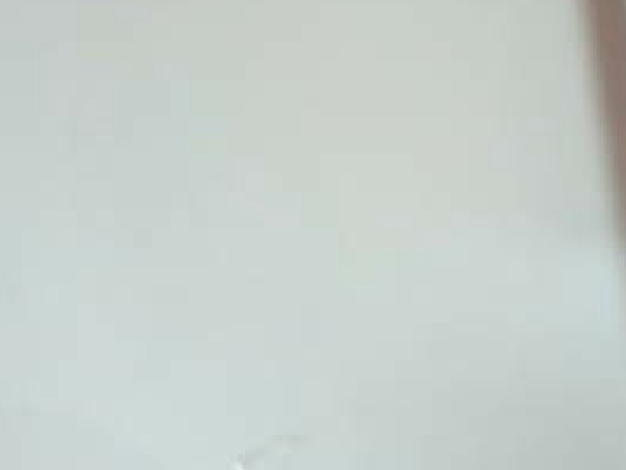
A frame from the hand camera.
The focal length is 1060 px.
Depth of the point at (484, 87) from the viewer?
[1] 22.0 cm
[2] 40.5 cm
[2]
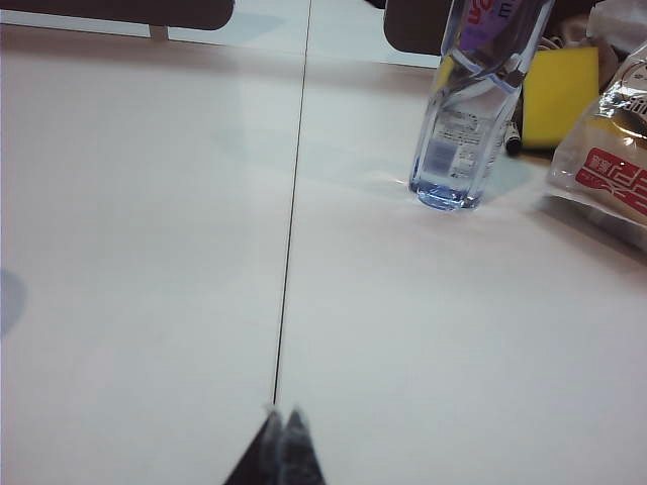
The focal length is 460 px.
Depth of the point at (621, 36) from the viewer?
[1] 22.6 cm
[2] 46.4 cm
[2]
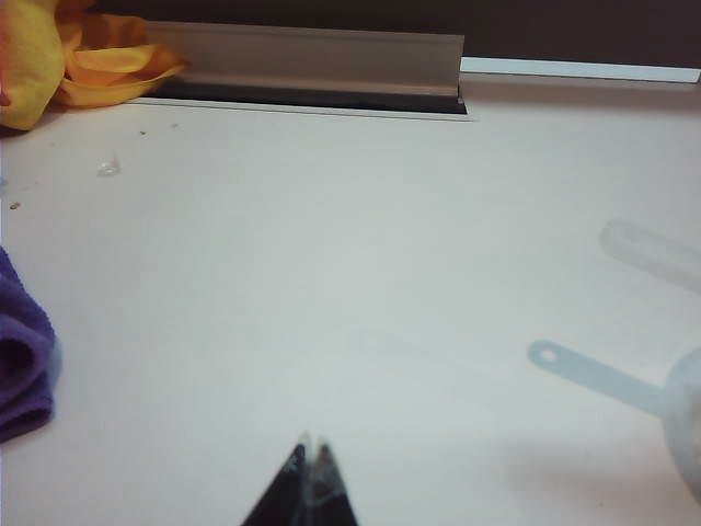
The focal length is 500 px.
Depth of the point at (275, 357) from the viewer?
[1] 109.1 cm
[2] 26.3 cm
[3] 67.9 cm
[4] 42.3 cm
[2]
